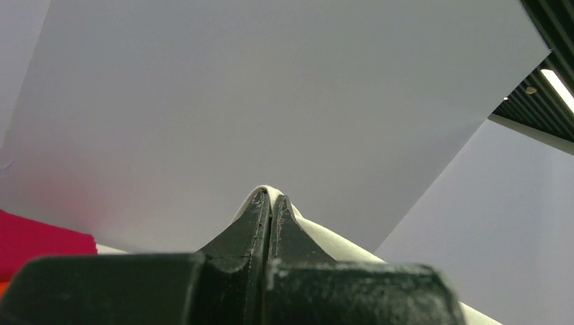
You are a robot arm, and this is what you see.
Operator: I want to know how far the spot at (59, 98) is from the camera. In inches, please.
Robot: 27.1 in
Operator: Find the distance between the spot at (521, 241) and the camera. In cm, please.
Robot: 88.3 cm
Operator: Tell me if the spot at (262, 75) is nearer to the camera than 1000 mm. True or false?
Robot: True
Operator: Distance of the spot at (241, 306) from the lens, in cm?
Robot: 5.5 cm
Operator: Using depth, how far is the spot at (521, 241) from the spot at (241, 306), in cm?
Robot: 110.0 cm
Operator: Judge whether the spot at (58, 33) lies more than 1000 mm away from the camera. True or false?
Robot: False
